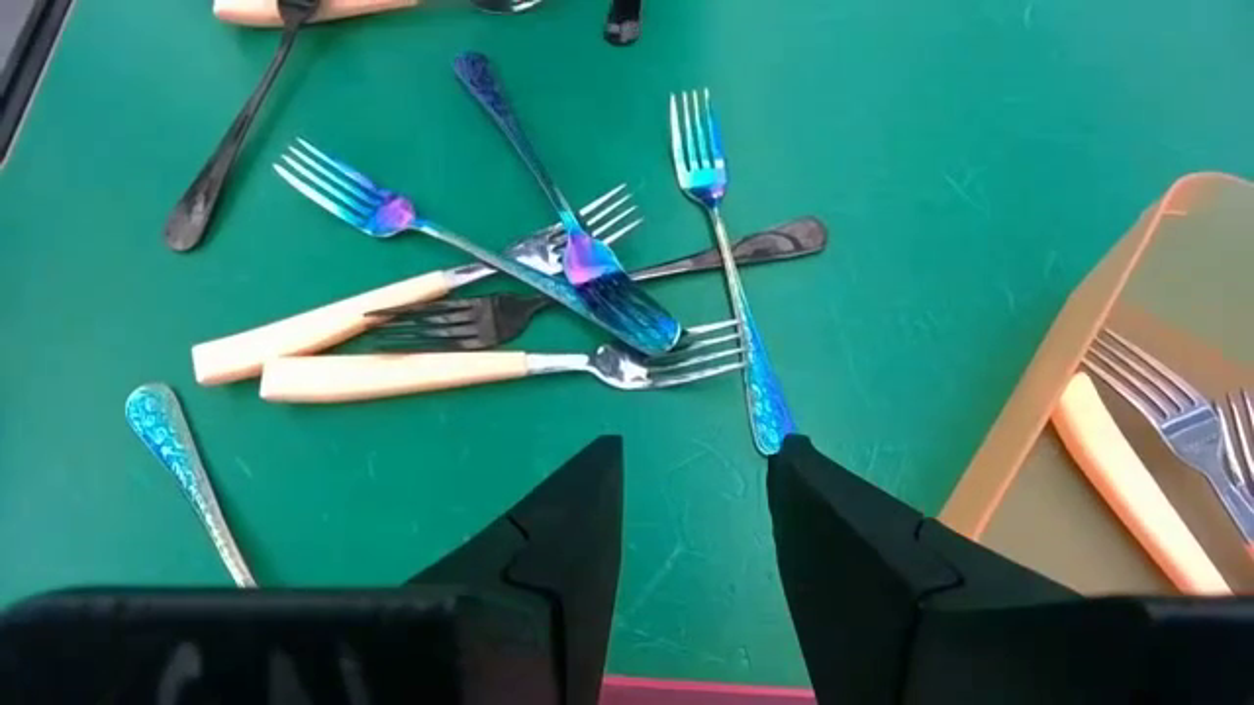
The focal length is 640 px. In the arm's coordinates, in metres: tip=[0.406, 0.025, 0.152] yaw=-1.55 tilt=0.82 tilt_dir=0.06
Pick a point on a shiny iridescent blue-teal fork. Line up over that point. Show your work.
Shiny iridescent blue-teal fork: pixel (694, 126)
Spot straight below the gripper: (679, 577)
Error right in the picture: about 0.011 m
Error up in the picture: about 0.214 m
Picture right, in the arm's axes = (cos(yaw), sin(yaw)) = (cos(-1.55), sin(-1.55)) = (0.021, -1.000)
Picture up, in the arm's axes = (-sin(yaw), cos(yaw)) = (1.000, 0.021)
Move = error right * picture right + error up * picture up = 0.011 * (0.021, -1.000) + 0.214 * (1.000, 0.021) = (0.214, -0.007) m
Target = tip + move = (0.406, 0.025) + (0.214, -0.007) = (0.620, 0.018) m
Length of the move = sqrt(0.214^2 + (-0.007)^2) = 0.214 m
Lined up already (within 0.02 m)? 0.214 >= 0.02, so no
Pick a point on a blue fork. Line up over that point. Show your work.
Blue fork: pixel (334, 185)
Spot straight below the gripper: (679, 577)
Error right in the picture: about -0.162 m
Error up in the picture: about 0.176 m
Picture right, in the arm's axes = (cos(yaw), sin(yaw)) = (cos(-1.55), sin(-1.55)) = (0.021, -1.000)
Picture up, in the arm's axes = (-sin(yaw), cos(yaw)) = (1.000, 0.021)
Move = error right * picture right + error up * picture up = -0.162 * (0.021, -1.000) + 0.176 * (1.000, 0.021) = (0.173, 0.166) m
Target = tip + move = (0.406, 0.025) + (0.173, 0.166) = (0.579, 0.191) m
Length of the move = sqrt(0.173^2 + 0.166^2) = 0.240 m
Lined up already (within 0.02 m)? 0.240 >= 0.02, so no
